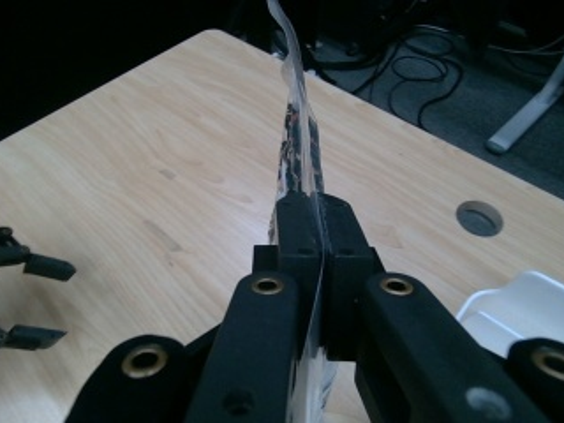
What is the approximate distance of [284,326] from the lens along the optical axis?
0.062 meters

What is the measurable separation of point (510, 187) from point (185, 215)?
37.5 cm

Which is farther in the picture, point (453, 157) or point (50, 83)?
point (50, 83)

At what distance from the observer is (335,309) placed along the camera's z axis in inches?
3.21

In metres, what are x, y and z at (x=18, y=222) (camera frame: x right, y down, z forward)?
(-0.307, 0.013, 0.438)

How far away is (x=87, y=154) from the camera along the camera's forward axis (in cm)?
49.9

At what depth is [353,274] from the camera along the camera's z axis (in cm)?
8.0

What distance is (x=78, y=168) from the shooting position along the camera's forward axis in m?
0.485

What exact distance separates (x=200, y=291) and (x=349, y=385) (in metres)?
0.164

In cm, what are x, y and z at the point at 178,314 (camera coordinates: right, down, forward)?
(-10.0, 9.9, 36.8)

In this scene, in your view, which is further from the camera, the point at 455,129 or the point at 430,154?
the point at 455,129

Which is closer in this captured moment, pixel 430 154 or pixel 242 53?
pixel 430 154

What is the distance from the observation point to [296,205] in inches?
4.31

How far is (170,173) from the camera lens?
0.475 meters

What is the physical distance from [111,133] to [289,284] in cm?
52.0

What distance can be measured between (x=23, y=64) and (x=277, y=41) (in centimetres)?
96.2

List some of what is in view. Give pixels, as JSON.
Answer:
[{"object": "bag", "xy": [300, 133]}]

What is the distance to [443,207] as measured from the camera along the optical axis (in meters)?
0.432
